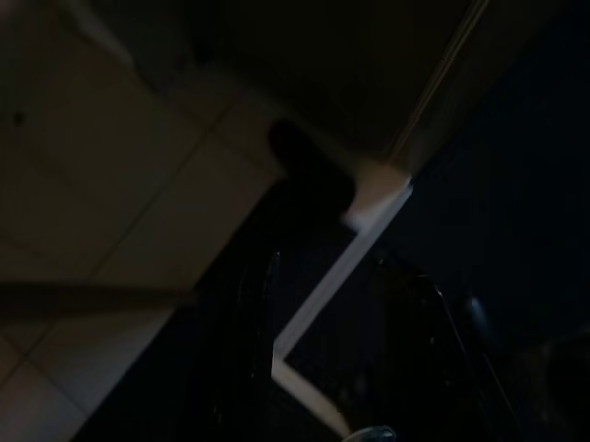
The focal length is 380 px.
What distance is point [287, 398] from the camera at, in mm? Don't use digits.

Six hundred forty-five millimetres.

Find the distance between point [201, 150] and the camera. In mm, please. Don't use digits.

Seven hundred seventy-six millimetres.

Estimate depth: point [467, 151]. In mm, please. Don't use digits.

Seven hundred twenty-one millimetres.

Please tell me the depth of point [461, 296] as seen from the camera. In mm, please. Don't use digits.

Six hundred sixty-four millimetres.

If you measured straight from point [201, 150] to point [287, 398] with a ruler, what would you get, in mm? Don't use digits.

Five hundred one millimetres.

Along the viewing direction, how far away is point [332, 410], in mm? Don't use digits.

Six hundred thirty-five millimetres.

